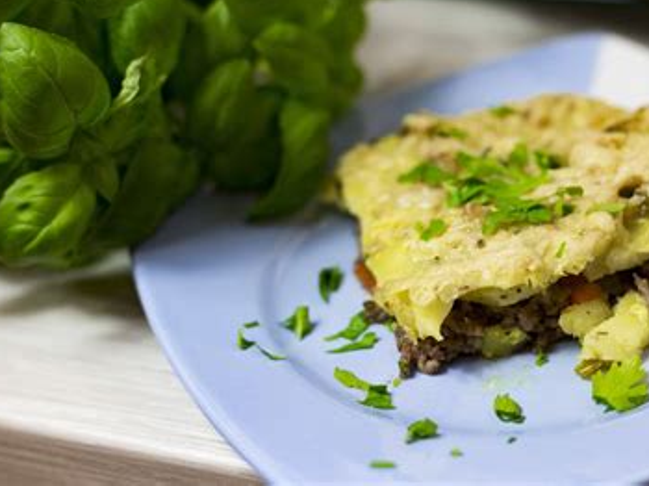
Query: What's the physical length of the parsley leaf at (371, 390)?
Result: 19 millimetres
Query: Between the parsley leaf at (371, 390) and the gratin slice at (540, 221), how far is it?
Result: 70 millimetres
